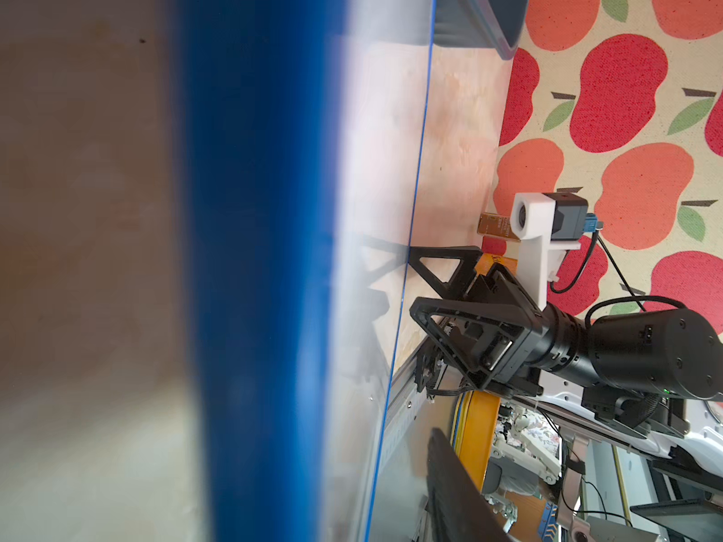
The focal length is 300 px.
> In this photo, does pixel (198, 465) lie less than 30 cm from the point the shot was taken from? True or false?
true
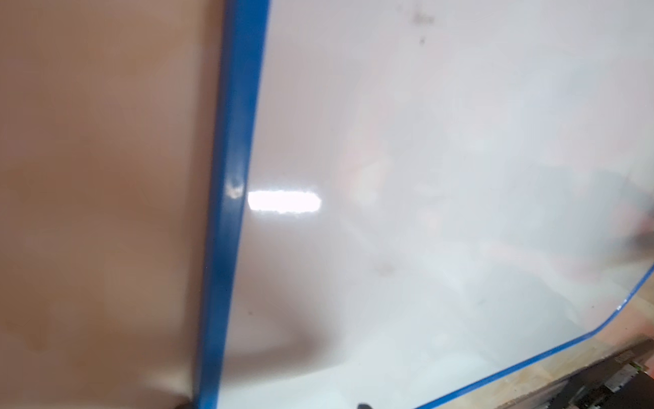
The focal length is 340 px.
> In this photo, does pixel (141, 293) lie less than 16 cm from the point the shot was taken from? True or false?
true
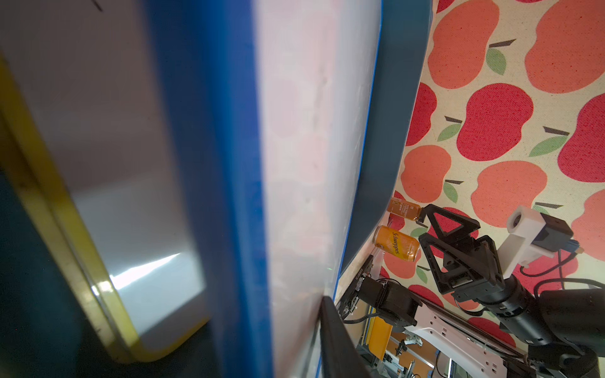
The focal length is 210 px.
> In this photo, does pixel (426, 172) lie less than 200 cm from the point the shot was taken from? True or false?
true
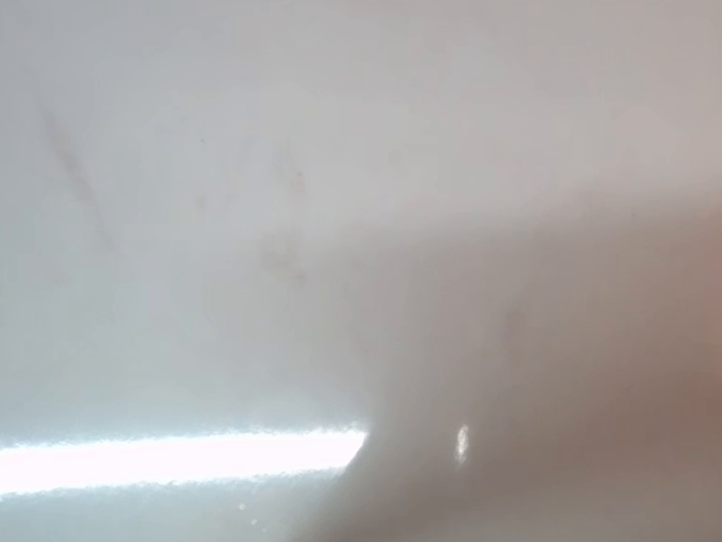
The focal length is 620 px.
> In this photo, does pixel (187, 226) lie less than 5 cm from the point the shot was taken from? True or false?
false
